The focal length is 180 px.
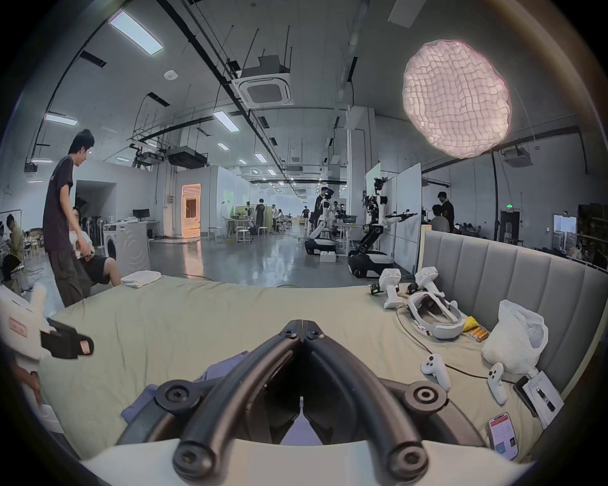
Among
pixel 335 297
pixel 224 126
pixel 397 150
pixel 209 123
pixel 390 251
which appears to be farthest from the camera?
pixel 397 150

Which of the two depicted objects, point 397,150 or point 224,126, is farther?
point 397,150

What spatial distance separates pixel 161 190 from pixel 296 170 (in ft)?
18.92

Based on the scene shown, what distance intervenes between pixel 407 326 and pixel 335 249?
338.8 cm

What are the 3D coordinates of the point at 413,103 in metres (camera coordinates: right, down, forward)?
(0.802, -1.023, 0.890)

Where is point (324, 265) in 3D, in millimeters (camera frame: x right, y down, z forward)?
(374, 414, 3366)

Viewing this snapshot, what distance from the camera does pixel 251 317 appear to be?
671 millimetres

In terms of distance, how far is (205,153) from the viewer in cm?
606.5

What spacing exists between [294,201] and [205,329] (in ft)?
22.86

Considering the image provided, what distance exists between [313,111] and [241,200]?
458.7 cm

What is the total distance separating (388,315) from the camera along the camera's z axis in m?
0.69

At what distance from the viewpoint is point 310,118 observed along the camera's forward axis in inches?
226.64

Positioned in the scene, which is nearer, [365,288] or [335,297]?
[335,297]

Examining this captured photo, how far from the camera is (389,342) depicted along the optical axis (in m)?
0.51

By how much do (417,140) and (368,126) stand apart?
2.42 metres

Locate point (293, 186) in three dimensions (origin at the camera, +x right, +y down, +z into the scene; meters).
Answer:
(-0.460, -2.329, 7.117)

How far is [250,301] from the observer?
2.680ft

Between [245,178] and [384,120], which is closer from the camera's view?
[384,120]

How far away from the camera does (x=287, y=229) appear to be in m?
6.92

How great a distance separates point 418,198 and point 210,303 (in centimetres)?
280.4

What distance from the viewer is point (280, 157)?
7515mm

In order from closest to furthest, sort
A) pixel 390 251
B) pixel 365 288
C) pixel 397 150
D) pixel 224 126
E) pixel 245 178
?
pixel 365 288 < pixel 390 251 < pixel 224 126 < pixel 397 150 < pixel 245 178

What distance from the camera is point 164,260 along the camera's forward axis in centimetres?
322.6
